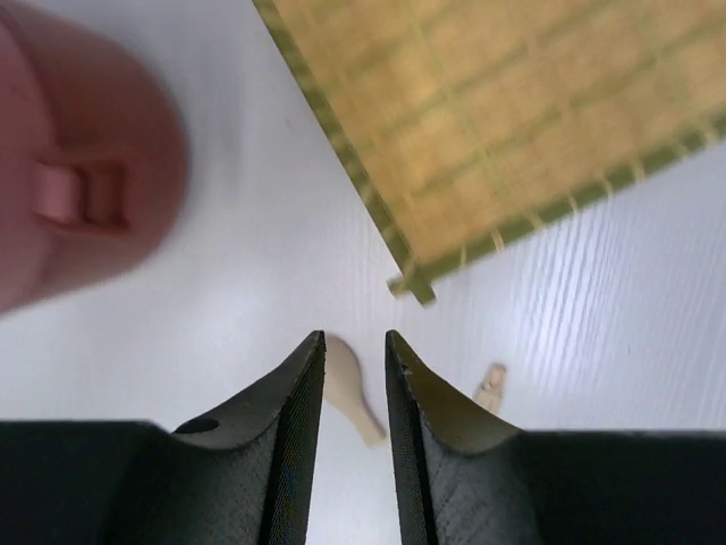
Is it pixel 294,242 or pixel 101,377 that's closer to the camera? Answer in a sentence.
Pixel 294,242 is nearer the lens.
does the camera sit more than 10 centimetres from pixel 700,198
yes
I want the depth gap: how far behind pixel 207,28 is pixel 65,387? Tell me briefly.
7.6 centimetres behind.
